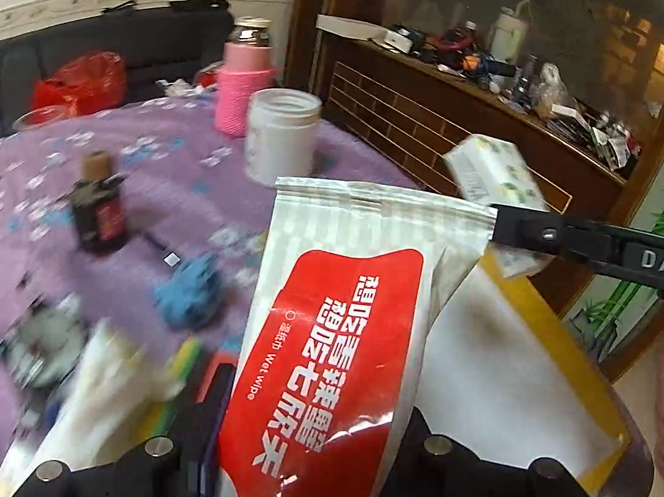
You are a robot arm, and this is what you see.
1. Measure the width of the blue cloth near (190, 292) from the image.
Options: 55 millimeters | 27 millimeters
55 millimeters
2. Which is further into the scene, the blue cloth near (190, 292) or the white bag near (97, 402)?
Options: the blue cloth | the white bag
the blue cloth
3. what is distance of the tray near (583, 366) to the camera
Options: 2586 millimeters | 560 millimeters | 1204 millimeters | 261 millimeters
261 millimeters
